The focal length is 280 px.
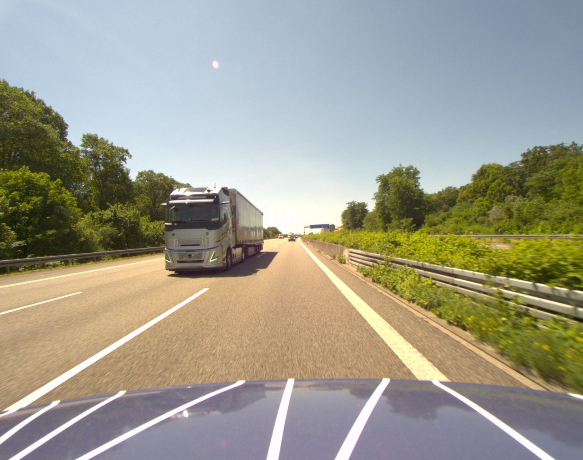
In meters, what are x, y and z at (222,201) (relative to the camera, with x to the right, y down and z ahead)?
(-2.97, -1.20, 12.11)

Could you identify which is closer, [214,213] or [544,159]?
[214,213]

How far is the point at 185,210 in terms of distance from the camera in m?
12.3

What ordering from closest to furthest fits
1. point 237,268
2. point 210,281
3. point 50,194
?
point 210,281
point 237,268
point 50,194

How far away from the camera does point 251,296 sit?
775cm

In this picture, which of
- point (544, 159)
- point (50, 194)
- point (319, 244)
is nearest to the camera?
point (50, 194)

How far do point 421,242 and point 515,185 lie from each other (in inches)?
3115

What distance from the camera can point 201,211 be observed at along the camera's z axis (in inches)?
517

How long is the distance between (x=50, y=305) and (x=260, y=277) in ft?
20.9

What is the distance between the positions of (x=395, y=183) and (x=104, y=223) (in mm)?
59685

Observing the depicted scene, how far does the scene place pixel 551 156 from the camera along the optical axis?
6519 cm

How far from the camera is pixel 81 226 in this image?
25671 mm

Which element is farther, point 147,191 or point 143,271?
point 147,191

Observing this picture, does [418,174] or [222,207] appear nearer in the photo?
[222,207]

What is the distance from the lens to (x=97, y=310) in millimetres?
6633

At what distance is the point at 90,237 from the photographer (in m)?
22.6

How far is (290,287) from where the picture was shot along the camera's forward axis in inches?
346

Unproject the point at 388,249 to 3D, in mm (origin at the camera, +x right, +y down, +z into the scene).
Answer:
(3397, 714, 9832)

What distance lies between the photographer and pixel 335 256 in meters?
17.4

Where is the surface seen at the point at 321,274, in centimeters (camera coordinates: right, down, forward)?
(123, 184, 1137)

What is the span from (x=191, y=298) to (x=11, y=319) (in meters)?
3.69

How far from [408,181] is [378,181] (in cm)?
1300

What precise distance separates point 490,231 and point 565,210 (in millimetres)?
7958
